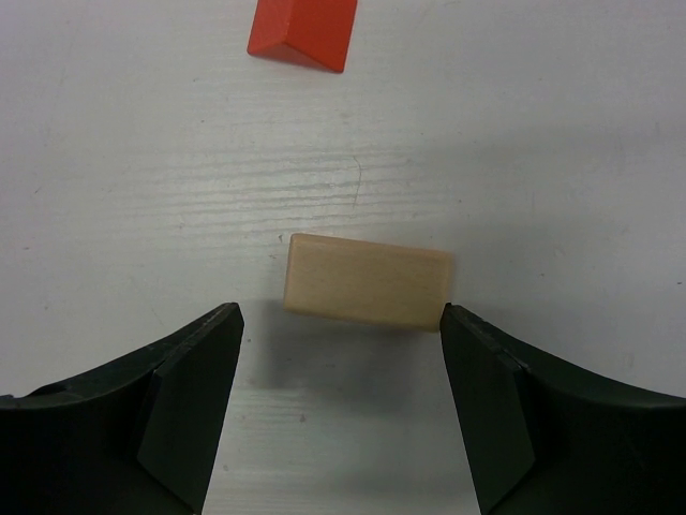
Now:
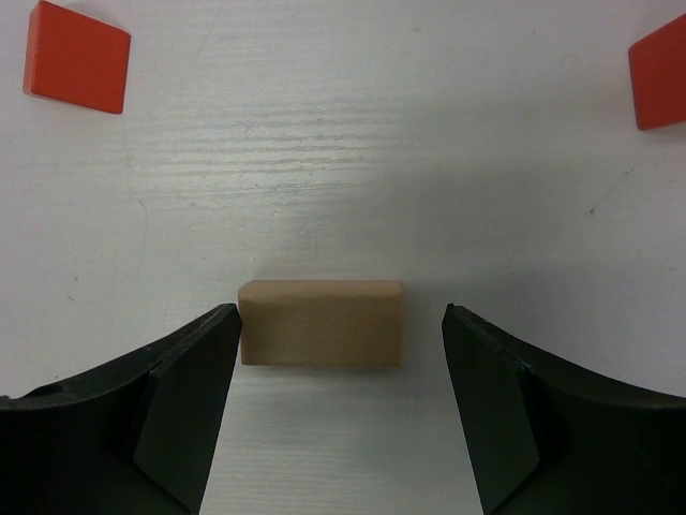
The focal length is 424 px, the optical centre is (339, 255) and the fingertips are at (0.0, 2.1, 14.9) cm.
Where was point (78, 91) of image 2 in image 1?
[314, 47]
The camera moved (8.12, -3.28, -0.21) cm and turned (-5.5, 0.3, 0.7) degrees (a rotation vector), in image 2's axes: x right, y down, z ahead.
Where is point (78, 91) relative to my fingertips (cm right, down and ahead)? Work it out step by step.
Match in image 1: (314, 47)
Lens distortion: small
With the camera's turn undone = (314, 47) rotated by (5.5, -0.3, -0.7) degrees = (307, -6)
Parallax in x = 307 - 78 = 229 px
Pixels from centre = 307 - 339 = -32 px
Depth = (focal length * move right - pixels from centre * move ahead) / parallax = (424 * 8.12 - (-32) * (-0.21)) / 229 = (3442.88 - 6.72) / 229 = 3436.16 / 229 = 15.0 cm
Right of the camera ≈ -9.4 cm
Down from the camera ≈ -5.9 cm
From the fingertips = (right, down, depth) - fingertips = (-9.4, -5.9, 15.0) - (0.0, 2.1, 14.9) = (-9.4, -8.0, 0.1) cm
If I closed now, would that point be between the fingertips? no
